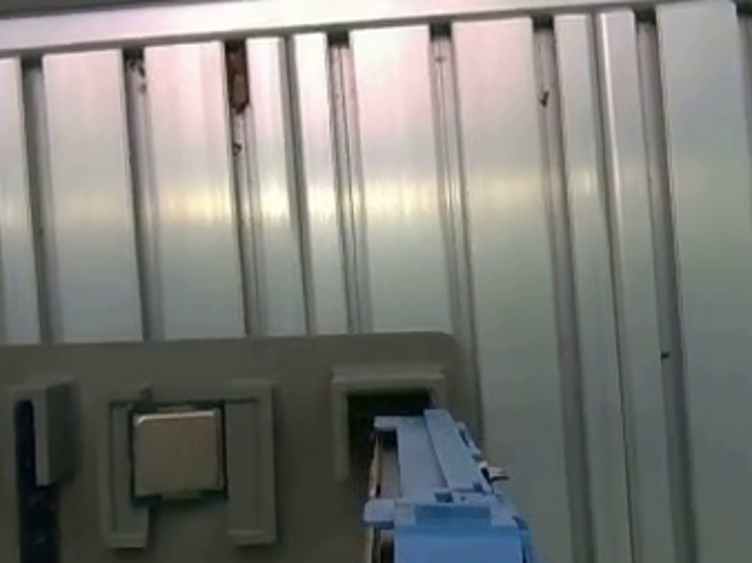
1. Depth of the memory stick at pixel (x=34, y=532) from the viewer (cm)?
32.1 cm
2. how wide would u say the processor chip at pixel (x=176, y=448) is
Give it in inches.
1.3 in
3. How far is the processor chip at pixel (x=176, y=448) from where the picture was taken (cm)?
32.4 cm
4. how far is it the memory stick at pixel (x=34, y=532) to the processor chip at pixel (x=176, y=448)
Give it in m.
0.060 m
